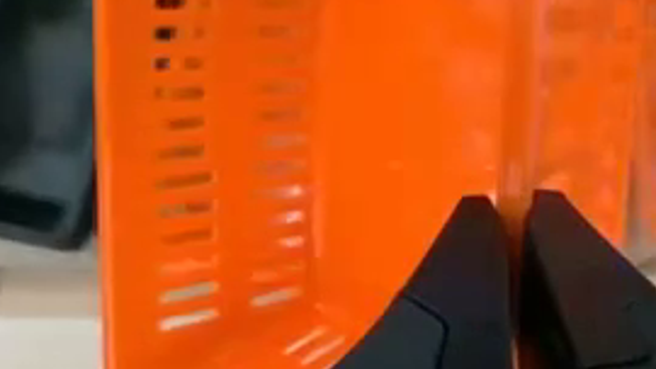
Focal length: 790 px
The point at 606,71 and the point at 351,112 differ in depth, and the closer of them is the point at 606,71.
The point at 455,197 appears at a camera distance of 19.3 centimetres.
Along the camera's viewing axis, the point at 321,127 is 21.9 centimetres out.
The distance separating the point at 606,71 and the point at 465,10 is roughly 5.8 centimetres.
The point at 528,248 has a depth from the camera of 8.8 centimetres.
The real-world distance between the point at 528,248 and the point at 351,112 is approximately 12.8 centimetres.
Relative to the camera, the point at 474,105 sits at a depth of 18.6 centimetres.
